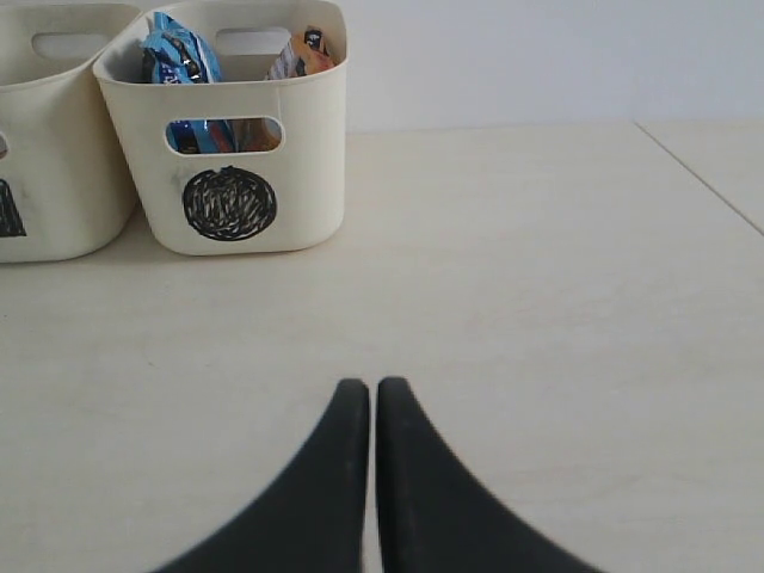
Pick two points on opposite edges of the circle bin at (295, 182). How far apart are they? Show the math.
Actual size ≈ 15.7 cm
Opposite edges: (116, 127), (344, 127)
Apparent size = 344 − 116 = 228 px
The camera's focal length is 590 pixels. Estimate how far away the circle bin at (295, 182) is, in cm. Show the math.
Distance = focal length × actual size ÷ apparent size = 590 × 15.7 ÷ 228 = 40.6 cm
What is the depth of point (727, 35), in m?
0.641
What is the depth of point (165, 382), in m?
0.362
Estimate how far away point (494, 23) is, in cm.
61.5
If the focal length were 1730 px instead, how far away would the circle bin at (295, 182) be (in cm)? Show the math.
Distance = focal length × actual size ÷ apparent size = 1730 × 15.7 ÷ 228 = 119.1 cm
